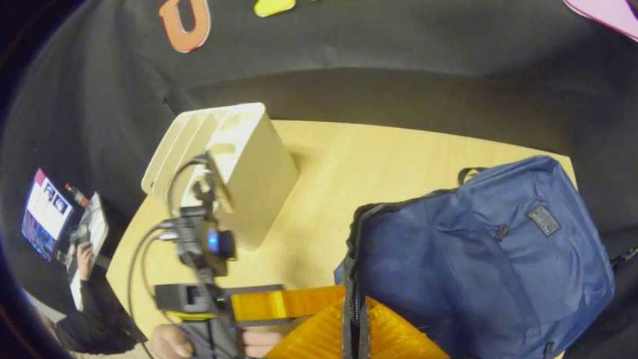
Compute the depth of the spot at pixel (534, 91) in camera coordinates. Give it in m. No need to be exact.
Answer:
0.28
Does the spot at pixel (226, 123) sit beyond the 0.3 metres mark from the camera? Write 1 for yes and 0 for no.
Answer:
1
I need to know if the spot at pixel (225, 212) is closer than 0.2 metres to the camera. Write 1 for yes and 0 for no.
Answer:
0
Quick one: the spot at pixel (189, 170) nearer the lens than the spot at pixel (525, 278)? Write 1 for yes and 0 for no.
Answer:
0
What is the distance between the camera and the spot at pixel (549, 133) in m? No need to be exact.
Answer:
0.31
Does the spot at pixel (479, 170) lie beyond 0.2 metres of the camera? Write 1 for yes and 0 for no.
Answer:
1
